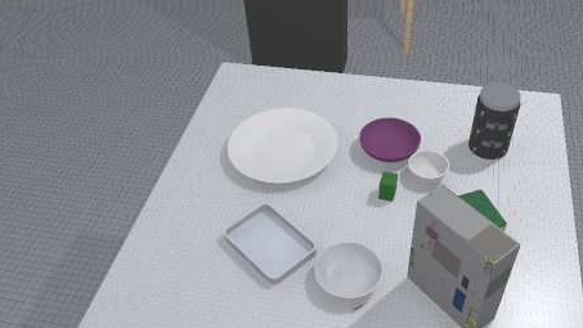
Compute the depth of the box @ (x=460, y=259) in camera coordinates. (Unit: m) 0.88 m
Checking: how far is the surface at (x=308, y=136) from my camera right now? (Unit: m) 1.33 m
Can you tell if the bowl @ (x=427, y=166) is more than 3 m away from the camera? no
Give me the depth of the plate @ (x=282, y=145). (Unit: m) 1.32 m
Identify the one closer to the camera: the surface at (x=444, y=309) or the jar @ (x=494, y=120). the surface at (x=444, y=309)
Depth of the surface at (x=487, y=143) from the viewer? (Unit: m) 1.21 m
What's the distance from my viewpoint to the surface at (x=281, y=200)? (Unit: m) 1.21 m
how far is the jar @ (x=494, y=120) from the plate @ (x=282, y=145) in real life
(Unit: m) 0.46 m
